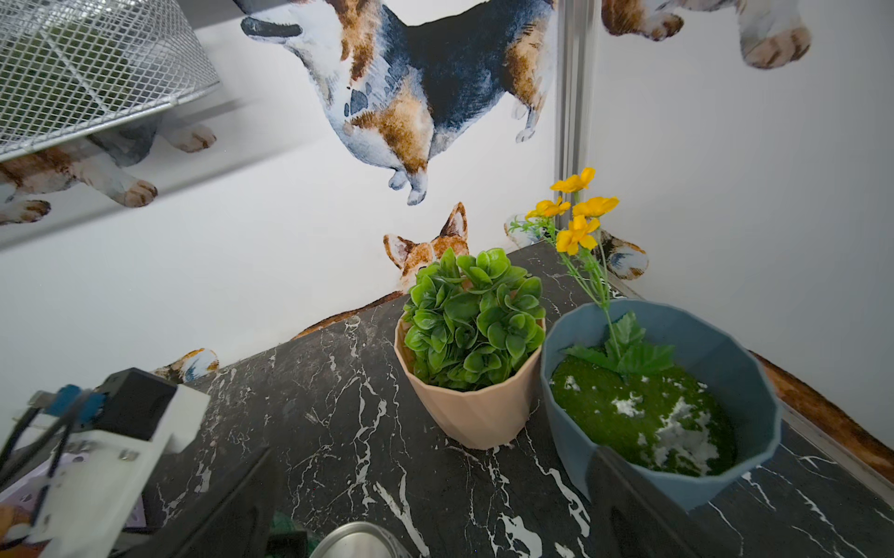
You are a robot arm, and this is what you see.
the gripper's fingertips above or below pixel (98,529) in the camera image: above
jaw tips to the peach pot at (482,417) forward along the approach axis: 4.8 inches
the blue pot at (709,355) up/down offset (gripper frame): 2.5 inches down
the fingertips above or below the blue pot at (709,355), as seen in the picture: below
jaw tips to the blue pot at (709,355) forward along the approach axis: 5.1 inches
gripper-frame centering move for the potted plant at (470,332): 1.1 inches to the right, then 2.4 inches down
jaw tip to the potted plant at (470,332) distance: 6.5 inches
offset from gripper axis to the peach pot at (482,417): 1.5 inches to the right, then 4.8 inches down
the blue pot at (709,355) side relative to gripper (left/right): right
